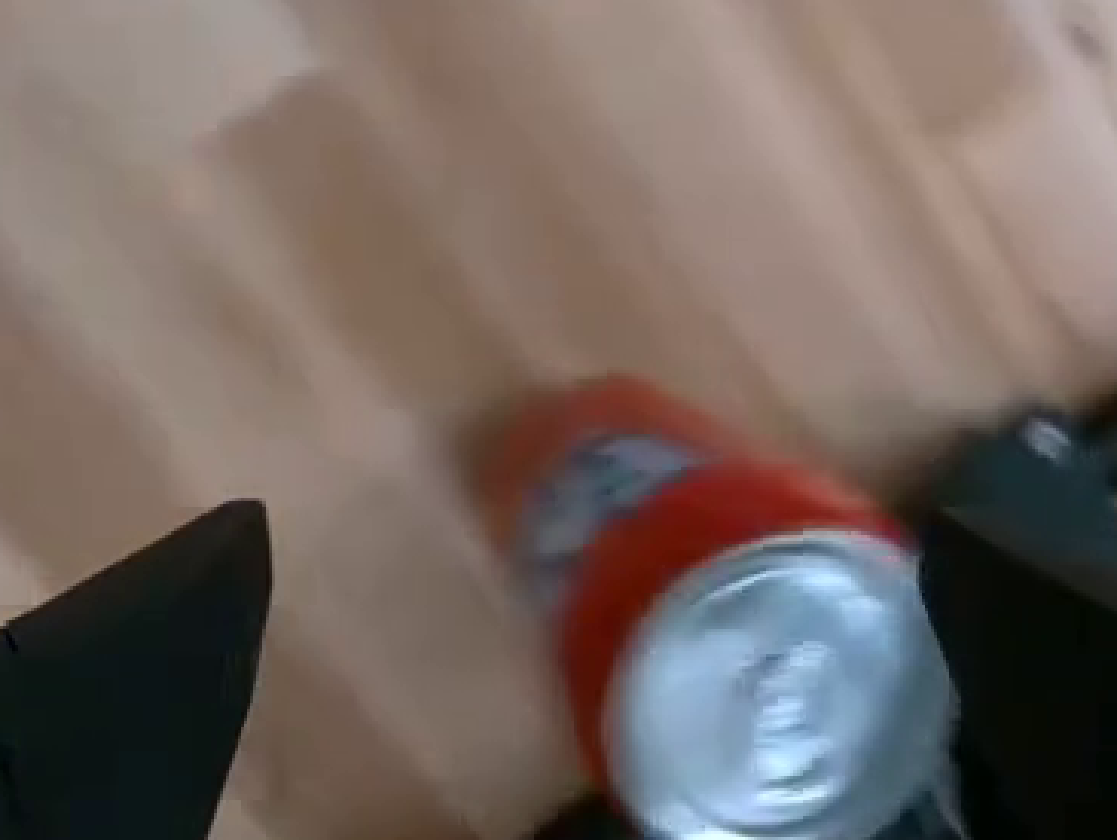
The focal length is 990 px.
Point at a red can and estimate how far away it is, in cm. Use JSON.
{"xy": [724, 621], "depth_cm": 14.3}
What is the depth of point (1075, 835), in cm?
8.3
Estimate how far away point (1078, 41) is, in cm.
27.6
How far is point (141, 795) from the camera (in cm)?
7.6
